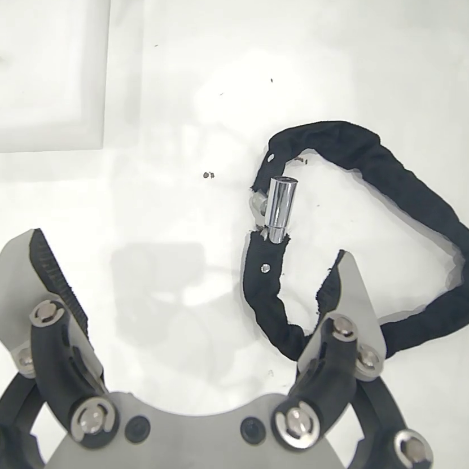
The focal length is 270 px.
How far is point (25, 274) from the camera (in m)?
0.089
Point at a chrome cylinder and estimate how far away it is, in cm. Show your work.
Location: (280, 196)
Edges: (270, 240), (284, 176)
Size in pixels = sqrt((284 - 270)^2 + (240 - 176)^2) = 66 px
Real size ≈ 4.7 cm
Depth = focal length * real size / size in pixels = 270 * 4.7 / 66 = 19.2 cm
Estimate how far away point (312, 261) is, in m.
0.225
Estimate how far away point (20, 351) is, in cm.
8.1
